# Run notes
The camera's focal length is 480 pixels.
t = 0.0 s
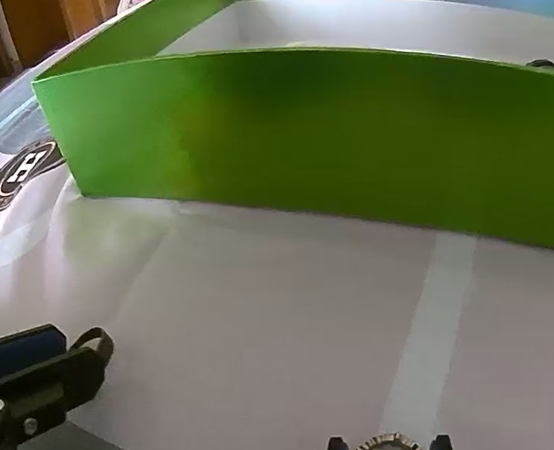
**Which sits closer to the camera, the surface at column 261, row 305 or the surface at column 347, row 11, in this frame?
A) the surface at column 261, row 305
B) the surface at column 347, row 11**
A

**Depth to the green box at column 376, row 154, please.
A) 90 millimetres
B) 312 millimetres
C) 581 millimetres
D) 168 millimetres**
D

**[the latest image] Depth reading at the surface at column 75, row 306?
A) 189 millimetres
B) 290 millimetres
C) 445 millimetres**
A

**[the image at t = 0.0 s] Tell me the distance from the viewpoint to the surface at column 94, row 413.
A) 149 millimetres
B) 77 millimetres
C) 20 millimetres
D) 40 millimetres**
A

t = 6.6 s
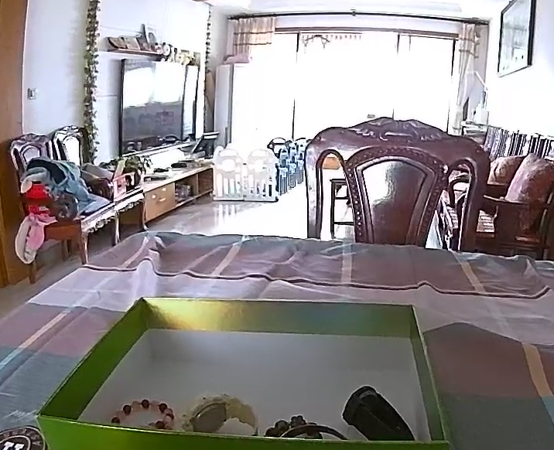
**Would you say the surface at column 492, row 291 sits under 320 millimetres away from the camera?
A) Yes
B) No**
B

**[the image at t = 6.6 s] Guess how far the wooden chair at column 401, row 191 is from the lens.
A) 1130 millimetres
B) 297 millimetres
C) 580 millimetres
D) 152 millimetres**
A

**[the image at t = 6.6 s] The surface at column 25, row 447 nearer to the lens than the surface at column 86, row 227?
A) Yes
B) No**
A

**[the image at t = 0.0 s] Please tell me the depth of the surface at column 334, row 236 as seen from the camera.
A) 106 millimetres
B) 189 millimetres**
B

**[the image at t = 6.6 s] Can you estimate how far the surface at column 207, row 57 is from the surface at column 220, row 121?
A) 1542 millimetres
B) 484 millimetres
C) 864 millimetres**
C

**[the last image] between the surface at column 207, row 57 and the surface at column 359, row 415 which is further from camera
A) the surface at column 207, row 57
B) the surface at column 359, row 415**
A

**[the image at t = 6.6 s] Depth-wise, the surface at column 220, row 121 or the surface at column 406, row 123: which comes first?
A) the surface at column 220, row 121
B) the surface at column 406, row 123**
B

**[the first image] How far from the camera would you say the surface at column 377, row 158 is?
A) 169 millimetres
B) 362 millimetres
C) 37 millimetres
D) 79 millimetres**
A

